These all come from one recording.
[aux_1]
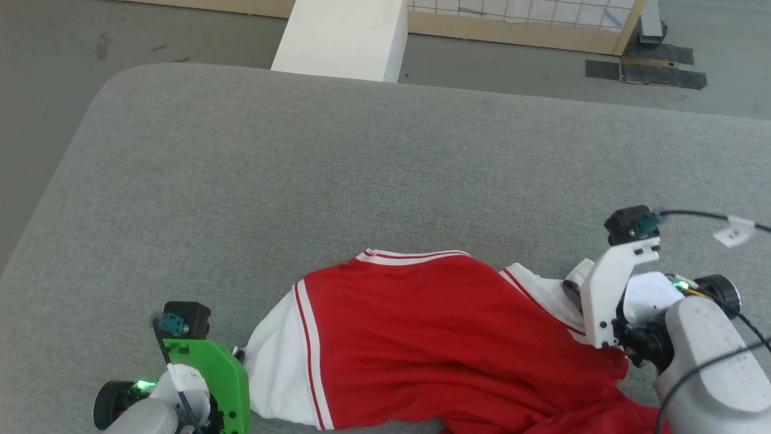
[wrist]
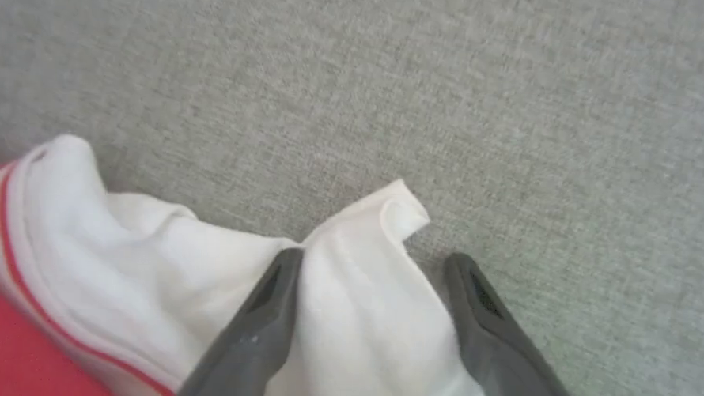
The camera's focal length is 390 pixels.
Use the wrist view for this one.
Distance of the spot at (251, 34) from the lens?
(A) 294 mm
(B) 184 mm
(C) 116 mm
(C) 116 mm
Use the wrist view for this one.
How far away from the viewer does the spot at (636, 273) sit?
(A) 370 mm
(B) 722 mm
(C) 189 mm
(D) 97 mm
(D) 97 mm
